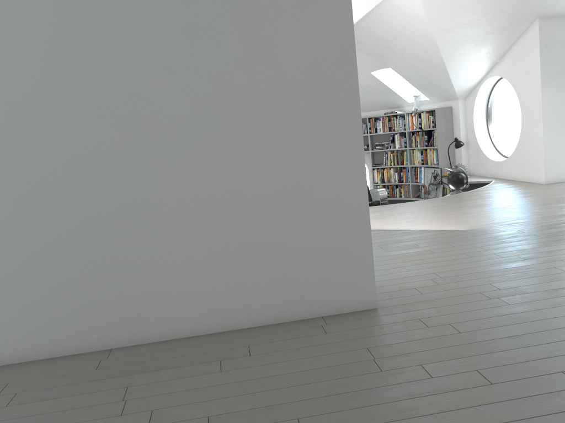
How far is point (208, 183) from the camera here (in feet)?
9.52

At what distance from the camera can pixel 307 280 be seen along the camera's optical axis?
10.0ft

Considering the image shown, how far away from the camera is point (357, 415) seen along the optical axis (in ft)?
6.54

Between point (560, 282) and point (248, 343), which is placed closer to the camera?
point (248, 343)

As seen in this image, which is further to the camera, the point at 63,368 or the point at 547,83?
the point at 547,83

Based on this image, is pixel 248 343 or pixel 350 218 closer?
pixel 248 343

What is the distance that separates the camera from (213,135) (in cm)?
288

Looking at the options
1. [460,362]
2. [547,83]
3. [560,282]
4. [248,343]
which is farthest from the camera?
[547,83]

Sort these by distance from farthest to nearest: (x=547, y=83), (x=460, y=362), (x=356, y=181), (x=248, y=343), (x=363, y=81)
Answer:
1. (x=363, y=81)
2. (x=547, y=83)
3. (x=356, y=181)
4. (x=248, y=343)
5. (x=460, y=362)

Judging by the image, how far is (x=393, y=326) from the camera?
111 inches

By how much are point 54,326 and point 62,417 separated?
78 centimetres

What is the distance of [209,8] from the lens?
279 centimetres

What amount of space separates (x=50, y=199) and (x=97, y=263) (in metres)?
0.45

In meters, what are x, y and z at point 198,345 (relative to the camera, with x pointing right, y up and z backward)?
(-0.49, -0.87, -2.85)

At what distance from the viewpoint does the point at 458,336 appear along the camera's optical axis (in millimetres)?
2602

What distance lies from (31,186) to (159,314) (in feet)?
3.42

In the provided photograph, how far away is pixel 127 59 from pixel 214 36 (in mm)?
511

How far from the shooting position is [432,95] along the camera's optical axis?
9.92m

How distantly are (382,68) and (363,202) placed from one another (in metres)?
7.32

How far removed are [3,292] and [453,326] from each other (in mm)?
2570

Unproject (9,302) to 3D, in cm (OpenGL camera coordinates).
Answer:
(-158, -61, -283)

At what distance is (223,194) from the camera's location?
2.92 m

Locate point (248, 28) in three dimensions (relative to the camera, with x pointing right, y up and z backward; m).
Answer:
(-0.20, 0.97, -2.83)
